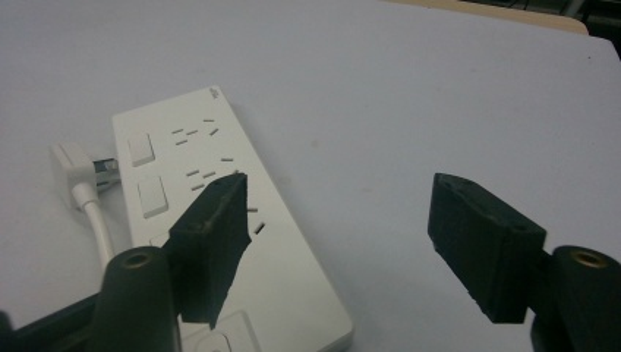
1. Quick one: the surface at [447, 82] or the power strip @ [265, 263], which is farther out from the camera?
the surface at [447, 82]
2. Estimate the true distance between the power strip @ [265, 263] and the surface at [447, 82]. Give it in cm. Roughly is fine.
about 25 centimetres
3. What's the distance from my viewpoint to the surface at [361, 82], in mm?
about 312 millimetres
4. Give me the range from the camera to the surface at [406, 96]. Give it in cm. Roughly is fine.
about 30 centimetres
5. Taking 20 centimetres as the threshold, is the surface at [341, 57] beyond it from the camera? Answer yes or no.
yes
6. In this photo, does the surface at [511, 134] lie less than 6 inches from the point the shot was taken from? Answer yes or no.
no
